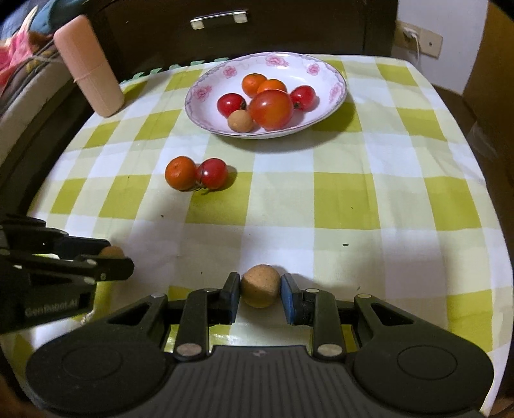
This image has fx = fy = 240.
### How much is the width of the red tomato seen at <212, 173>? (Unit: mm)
Roughly 27 millimeters

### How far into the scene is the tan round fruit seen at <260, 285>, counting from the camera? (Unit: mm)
Roughly 130 millimeters

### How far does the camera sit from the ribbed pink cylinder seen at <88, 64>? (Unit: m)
Roughly 0.217 meters

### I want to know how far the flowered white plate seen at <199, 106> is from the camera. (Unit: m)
Roughly 0.247 meters

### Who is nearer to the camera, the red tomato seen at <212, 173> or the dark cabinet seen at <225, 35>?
The red tomato

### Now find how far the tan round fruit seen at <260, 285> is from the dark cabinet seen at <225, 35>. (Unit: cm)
Roughly 38.4 centimeters

